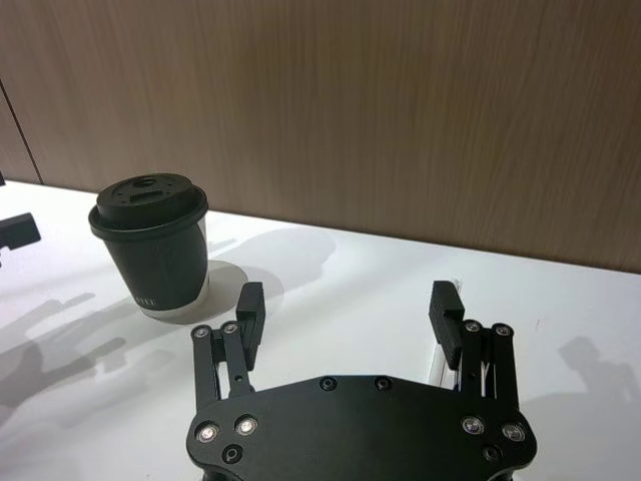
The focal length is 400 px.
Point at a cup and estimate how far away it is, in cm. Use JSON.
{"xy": [147, 217], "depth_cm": 28.4}
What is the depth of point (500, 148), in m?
0.36
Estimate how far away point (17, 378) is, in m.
0.28
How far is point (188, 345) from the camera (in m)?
0.31
